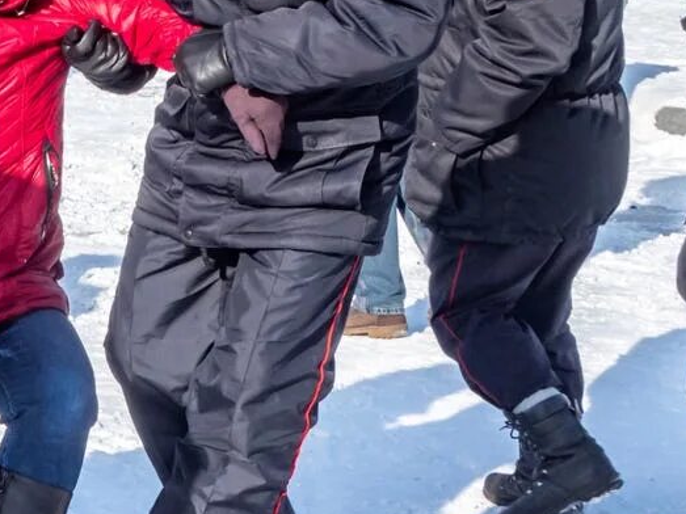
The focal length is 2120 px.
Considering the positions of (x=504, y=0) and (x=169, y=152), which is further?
(x=504, y=0)

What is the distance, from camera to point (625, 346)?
264 inches

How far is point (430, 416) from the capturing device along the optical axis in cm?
601

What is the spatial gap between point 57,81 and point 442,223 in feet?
5.37

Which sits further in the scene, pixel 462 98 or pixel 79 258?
pixel 79 258

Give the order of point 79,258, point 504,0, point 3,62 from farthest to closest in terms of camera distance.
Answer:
point 79,258 > point 504,0 > point 3,62

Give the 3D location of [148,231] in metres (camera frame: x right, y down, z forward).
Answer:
(-0.38, -0.05, 4.19)

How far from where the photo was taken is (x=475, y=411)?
6061 mm

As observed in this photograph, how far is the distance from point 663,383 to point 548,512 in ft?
4.32

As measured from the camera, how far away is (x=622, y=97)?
17.9 ft

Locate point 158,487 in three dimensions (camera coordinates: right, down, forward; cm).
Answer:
(-46, 57, 524)

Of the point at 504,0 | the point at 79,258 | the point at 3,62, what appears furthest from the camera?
the point at 79,258

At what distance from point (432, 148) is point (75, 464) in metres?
1.78

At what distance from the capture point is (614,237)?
815 cm

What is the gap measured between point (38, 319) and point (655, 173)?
18.9 feet

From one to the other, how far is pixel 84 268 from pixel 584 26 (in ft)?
9.09

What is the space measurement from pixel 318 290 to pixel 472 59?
1.26m

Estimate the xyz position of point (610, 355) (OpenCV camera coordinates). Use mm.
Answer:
(822, 304, 6624)

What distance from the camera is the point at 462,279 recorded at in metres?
5.17

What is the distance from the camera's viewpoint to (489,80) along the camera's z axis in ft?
16.5

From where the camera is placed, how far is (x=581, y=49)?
16.9 feet

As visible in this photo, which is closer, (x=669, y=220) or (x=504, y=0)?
(x=504, y=0)

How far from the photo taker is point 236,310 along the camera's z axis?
4.01 m
